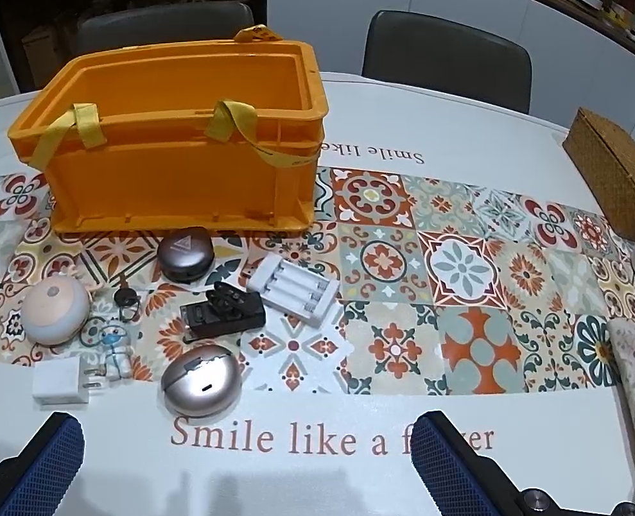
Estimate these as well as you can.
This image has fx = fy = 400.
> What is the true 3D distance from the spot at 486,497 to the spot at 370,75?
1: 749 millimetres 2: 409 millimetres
1
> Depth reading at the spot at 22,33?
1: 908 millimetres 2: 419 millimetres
1
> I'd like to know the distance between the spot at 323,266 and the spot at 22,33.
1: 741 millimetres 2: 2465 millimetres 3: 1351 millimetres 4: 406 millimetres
3
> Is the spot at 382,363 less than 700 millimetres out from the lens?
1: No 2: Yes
2
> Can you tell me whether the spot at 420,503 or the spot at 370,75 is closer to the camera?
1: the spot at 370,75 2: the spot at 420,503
2
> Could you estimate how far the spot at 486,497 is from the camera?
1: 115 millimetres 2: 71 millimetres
2
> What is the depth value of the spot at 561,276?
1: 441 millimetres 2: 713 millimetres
1
